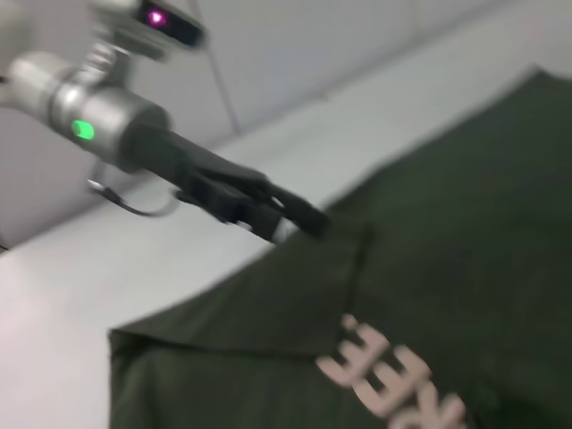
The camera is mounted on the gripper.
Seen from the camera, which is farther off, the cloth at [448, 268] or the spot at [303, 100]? The spot at [303, 100].
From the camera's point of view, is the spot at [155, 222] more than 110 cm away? No.
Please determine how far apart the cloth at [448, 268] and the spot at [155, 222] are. 39.3 cm.
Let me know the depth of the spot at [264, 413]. 40.3 cm.
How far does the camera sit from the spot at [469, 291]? 43.7 cm.
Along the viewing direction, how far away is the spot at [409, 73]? 84.1 cm.
